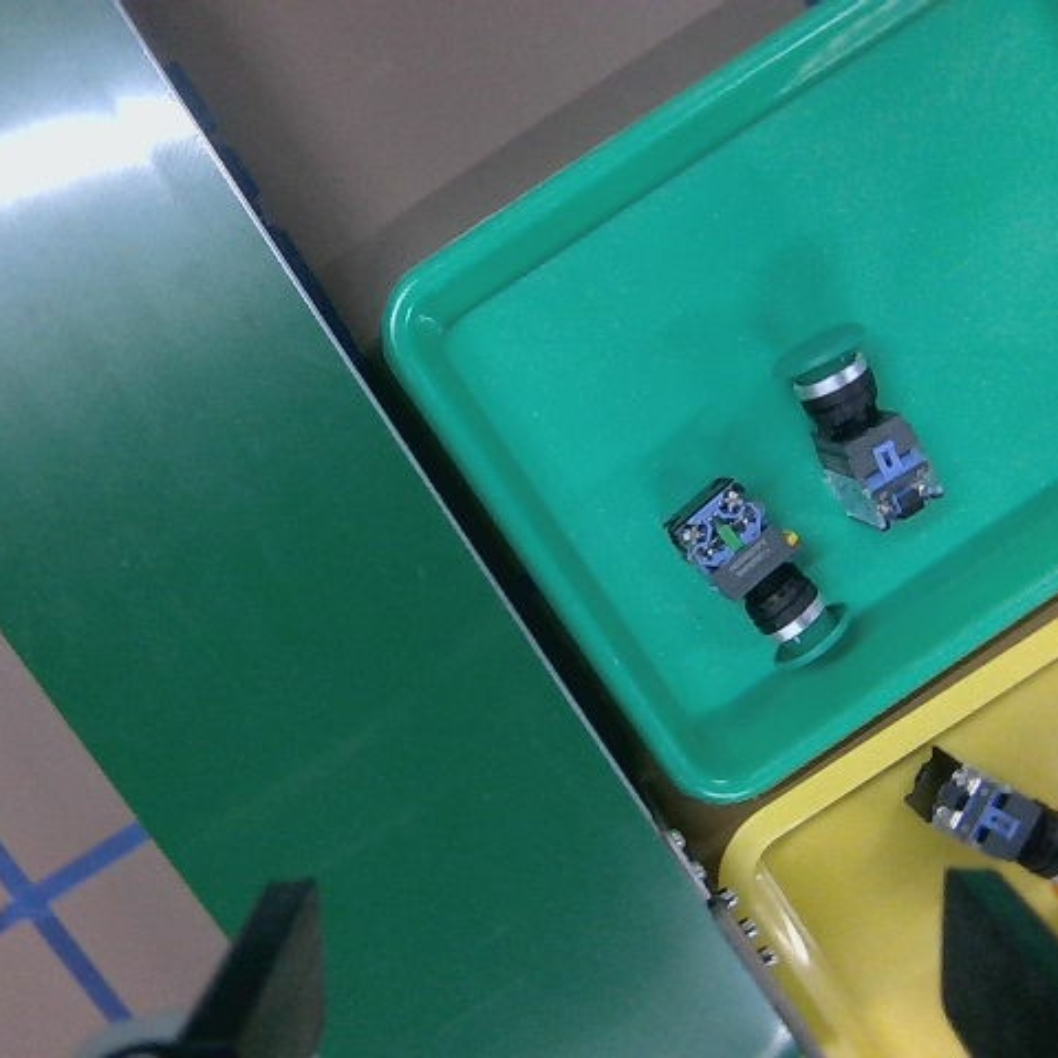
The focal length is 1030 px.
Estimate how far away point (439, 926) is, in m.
0.389
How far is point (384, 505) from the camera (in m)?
0.375
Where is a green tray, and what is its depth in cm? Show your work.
Pixel: (1001, 186)
Edge pixels: (708, 79), (1051, 594)
Apparent size = √((1051 − 708)² + (594 − 79)²) = 619 px
Real size ≈ 25.8 cm
Depth = focal length × real size / apparent size = 1030 × 25.8 / 619 = 42.9 cm
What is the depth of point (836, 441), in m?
0.424
